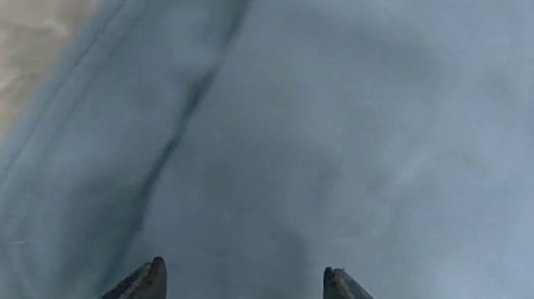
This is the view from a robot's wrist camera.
tool tip to the cloth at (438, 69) along axis = 59 millimetres
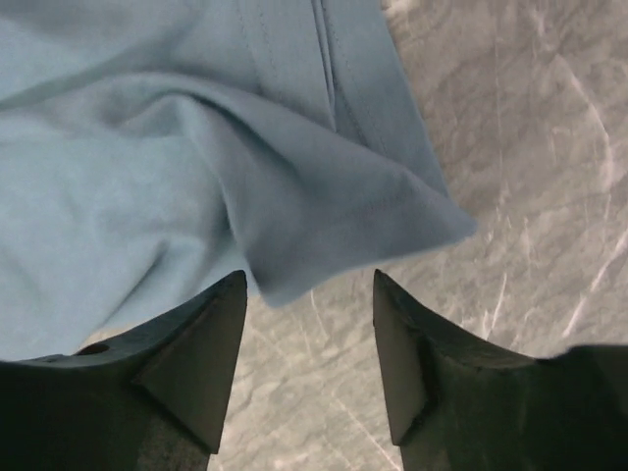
tool tip to the cloth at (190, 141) along axis = 33 millimetres
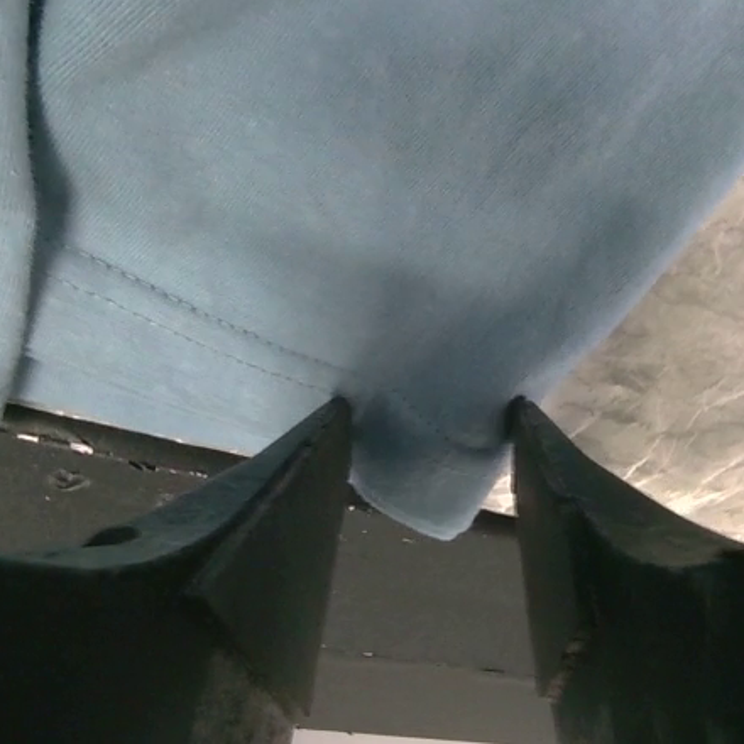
tool tip to the cloth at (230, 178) along axis = 13 millimetres
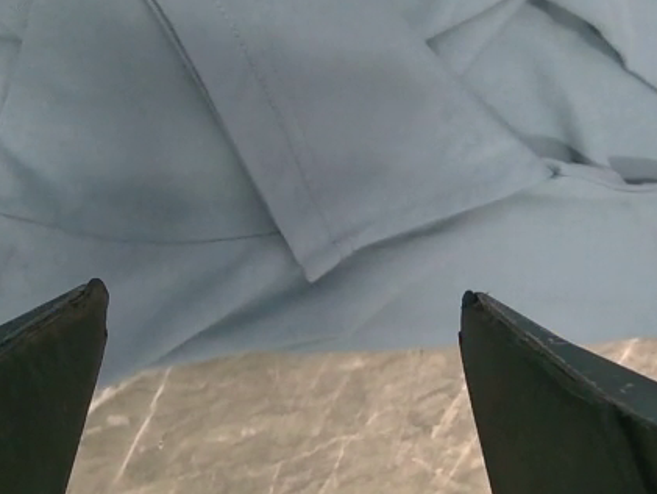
tool tip to the cloth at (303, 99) along axis = 93 millimetres
